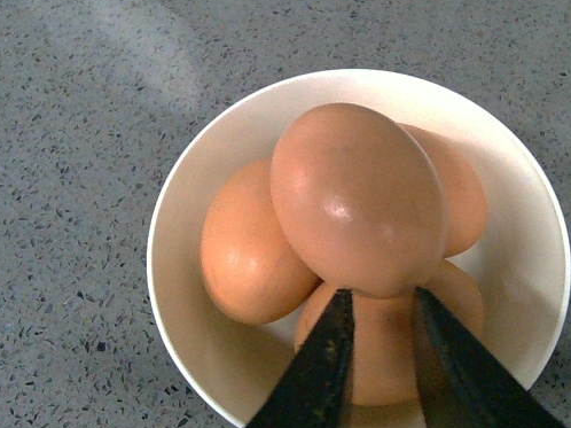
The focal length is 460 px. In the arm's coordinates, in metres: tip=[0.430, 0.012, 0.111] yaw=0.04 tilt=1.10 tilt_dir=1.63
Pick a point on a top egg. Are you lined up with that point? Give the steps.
Top egg: at (356, 188)
Where the gripper would land if it went straight down: (371, 302)
Error right in the picture ≈ -0.004 m
Error up in the picture ≈ 0.021 m
Picture right, in the arm's axes = (cos(yaw), sin(yaw)) = (cos(0.04), sin(0.04)) = (0.999, 0.040)
Picture up, in the arm's axes = (-sin(yaw), cos(yaw)) = (-0.040, 0.999)
Move = error right × picture right + error up × picture up = -0.004 × (0.999, 0.040) + 0.021 × (-0.040, 0.999) = (-0.005, 0.021) m
Goal = tip + move = (0.430, 0.012) + (-0.005, 0.021) = (0.425, 0.033) m
Distance to move = √((-0.005)² + 0.021²) = 0.022 m
Lined up (within 0.02 m)? 0.022 ≥ 0.02, so no
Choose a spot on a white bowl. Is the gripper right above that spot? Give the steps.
White bowl: at (232, 360)
Where the gripper would land if it went straight down: (371, 302)
Error right in the picture ≈ -0.037 m
Error up in the picture ≈ -0.006 m
Picture right, in the arm's axes = (cos(yaw), sin(yaw)) = (cos(0.04), sin(0.04)) = (0.999, 0.040)
Picture up, in the arm's axes = (-sin(yaw), cos(yaw)) = (-0.040, 0.999)
Move = error right × picture right + error up × picture up = -0.037 × (0.999, 0.040) + (-0.006) × (-0.040, 0.999) = (-0.037, -0.007) m
Goal = tip + move = (0.430, 0.012) + (-0.037, -0.007) = (0.393, 0.005) m
Distance to move = √((-0.037)² + (-0.007)²) = 0.038 m
Lined up (within 0.02 m)? 0.038 ≥ 0.02, so no
